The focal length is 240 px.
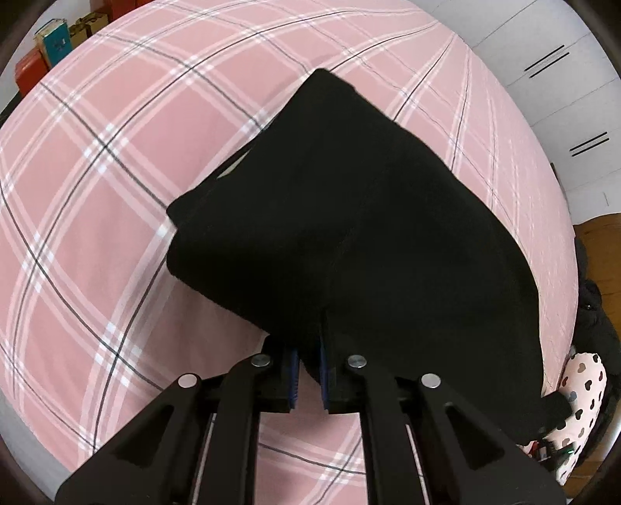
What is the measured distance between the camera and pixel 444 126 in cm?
25.5

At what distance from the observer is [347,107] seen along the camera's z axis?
0.180m

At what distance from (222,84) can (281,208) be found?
0.124 metres

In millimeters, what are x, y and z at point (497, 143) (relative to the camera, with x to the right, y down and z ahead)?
(383, -225, 337)

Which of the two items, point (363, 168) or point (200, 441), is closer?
point (200, 441)

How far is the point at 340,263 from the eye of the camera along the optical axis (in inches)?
6.26

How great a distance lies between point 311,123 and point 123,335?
7.68 inches

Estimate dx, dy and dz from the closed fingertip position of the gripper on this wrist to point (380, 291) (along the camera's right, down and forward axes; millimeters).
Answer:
(51, -8, 34)

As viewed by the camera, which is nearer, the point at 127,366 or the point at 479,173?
the point at 127,366

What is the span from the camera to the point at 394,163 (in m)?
0.183

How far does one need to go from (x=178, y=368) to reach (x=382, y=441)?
0.390 ft

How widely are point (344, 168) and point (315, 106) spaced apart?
62 millimetres

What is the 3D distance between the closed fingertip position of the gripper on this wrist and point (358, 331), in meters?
0.043

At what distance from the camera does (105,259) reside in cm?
10.7

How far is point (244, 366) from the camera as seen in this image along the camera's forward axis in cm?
7.7

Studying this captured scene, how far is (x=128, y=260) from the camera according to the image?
113 millimetres

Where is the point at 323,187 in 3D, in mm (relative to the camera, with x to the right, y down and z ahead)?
(10, -46, 162)

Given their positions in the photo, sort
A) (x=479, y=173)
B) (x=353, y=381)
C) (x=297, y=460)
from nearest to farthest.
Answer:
(x=353, y=381) < (x=297, y=460) < (x=479, y=173)

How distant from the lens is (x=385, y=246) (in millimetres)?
173

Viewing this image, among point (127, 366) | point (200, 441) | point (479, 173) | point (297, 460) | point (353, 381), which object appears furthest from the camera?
point (479, 173)

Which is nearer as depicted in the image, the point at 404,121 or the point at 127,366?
the point at 127,366

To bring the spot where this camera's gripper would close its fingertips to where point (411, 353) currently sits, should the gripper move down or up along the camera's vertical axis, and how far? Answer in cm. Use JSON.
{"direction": "down", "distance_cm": 4.3}

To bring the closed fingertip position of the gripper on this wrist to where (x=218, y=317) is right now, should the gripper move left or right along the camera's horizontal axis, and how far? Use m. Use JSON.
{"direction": "left", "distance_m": 0.052}

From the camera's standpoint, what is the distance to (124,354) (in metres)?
0.102

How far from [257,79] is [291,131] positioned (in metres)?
0.069

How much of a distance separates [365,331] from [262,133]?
0.156 meters

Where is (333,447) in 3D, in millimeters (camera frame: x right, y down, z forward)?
(18, 141, 133)
